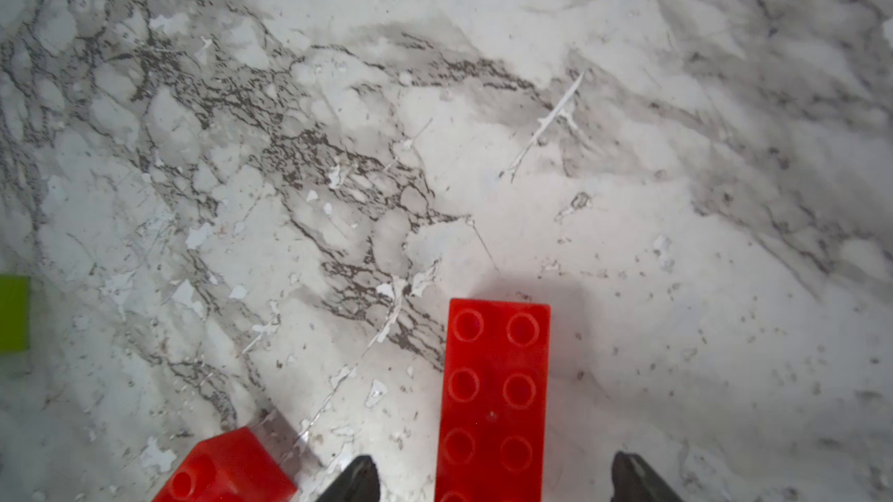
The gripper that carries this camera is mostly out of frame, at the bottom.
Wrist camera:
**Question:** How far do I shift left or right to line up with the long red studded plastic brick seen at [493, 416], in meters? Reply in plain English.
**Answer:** 0.001 meters right to line up with the long red studded plastic brick seen at [493, 416].

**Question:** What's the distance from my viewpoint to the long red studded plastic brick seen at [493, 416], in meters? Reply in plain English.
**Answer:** Depth: 0.103 meters.

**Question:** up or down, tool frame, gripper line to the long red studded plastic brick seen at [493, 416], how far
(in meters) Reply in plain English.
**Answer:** A correction of 0.008 meters up.

